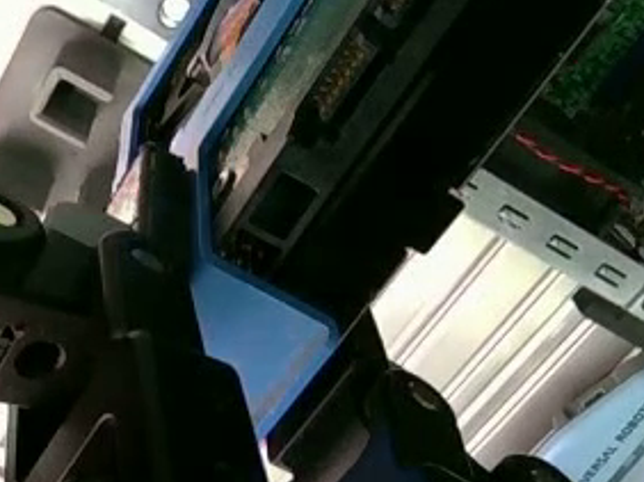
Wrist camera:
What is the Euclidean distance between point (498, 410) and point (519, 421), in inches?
0.7 in
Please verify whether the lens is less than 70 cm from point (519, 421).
Yes
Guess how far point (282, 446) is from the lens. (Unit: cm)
14.2 cm
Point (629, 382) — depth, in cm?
53.3 cm
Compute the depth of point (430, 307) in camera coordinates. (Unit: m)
0.531 m
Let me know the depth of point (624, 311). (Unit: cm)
36.4 cm
